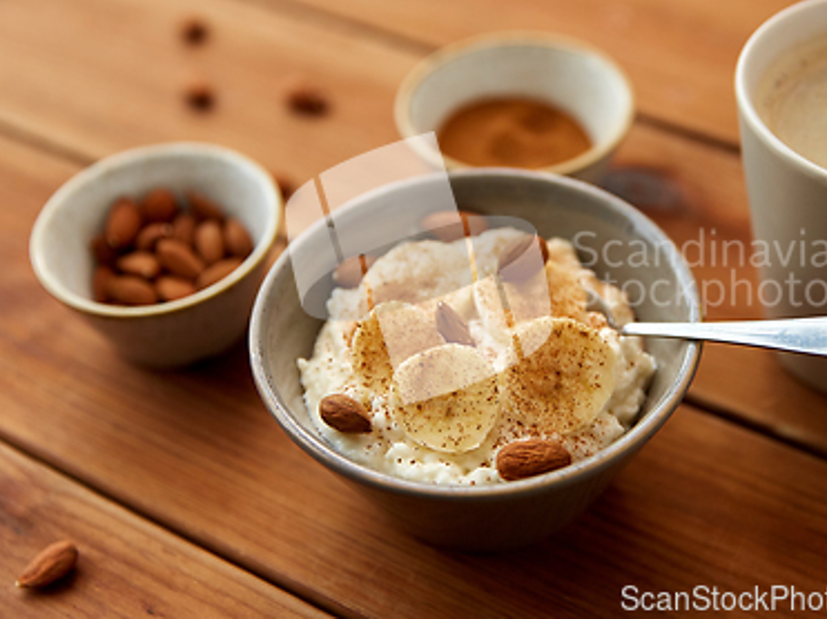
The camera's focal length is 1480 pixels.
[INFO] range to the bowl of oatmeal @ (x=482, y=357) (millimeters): 419
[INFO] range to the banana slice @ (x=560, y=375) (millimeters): 416
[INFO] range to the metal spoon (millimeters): 409
